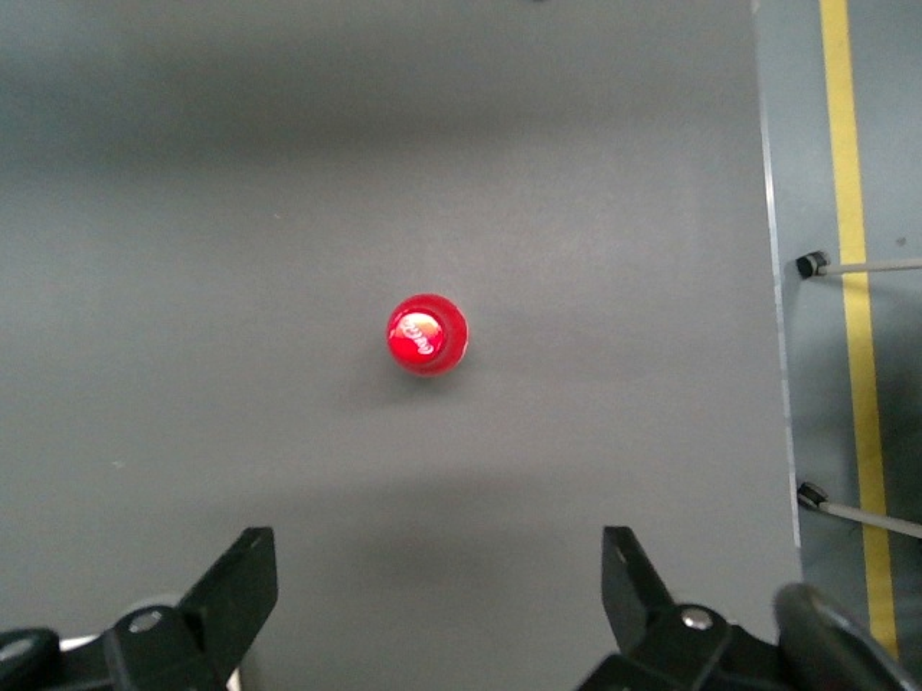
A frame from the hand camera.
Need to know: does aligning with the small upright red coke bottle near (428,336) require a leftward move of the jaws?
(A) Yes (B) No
(A)
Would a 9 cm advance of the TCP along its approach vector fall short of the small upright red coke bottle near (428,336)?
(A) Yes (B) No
(A)
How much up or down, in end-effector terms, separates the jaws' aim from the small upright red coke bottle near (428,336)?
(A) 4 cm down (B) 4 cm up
(B)
